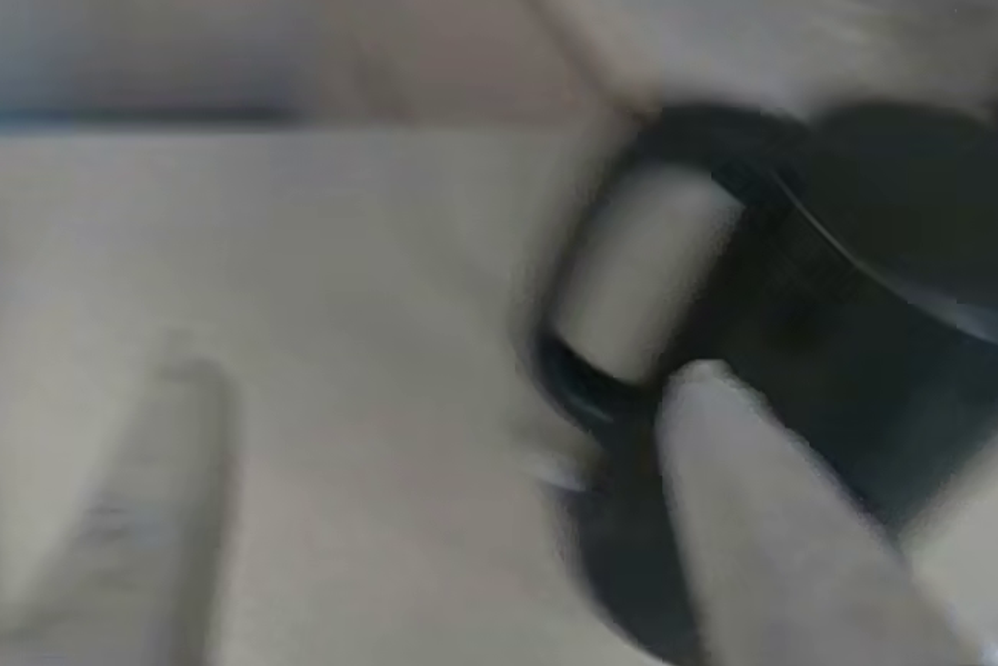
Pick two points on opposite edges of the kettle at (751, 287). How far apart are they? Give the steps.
Real span ~ 15.4 cm
Opposite edges: (620, 144), (938, 492)
Span in pixels = sqrt((938 - 620)**2 + (492 - 144)**2) = 471 px
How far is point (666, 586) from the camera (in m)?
0.395
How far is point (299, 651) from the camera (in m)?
0.395
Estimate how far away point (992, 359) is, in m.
0.275
